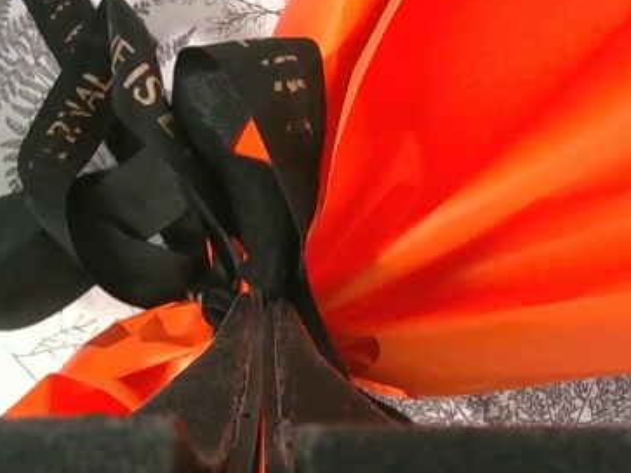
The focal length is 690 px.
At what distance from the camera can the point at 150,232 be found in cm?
19.9

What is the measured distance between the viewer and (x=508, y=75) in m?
0.196

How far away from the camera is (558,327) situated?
15.5cm

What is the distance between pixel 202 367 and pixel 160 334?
0.083 meters

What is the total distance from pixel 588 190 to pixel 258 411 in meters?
0.102

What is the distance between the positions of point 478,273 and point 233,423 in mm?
96

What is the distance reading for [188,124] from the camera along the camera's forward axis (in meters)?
0.164

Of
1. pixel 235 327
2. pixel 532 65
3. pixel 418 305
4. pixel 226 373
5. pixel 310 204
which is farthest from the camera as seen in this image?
pixel 532 65

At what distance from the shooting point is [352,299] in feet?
0.545

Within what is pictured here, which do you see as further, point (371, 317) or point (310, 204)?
point (371, 317)

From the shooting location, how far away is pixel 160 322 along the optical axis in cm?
18.5

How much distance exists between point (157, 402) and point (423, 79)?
5.59 inches

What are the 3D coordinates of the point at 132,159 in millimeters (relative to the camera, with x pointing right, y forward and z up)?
(-53, 196, 22)

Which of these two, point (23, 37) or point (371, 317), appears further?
point (23, 37)

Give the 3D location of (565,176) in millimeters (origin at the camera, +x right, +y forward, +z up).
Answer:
(55, 154, 13)

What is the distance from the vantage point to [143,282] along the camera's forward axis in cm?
19.9

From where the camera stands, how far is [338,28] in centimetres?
15.8
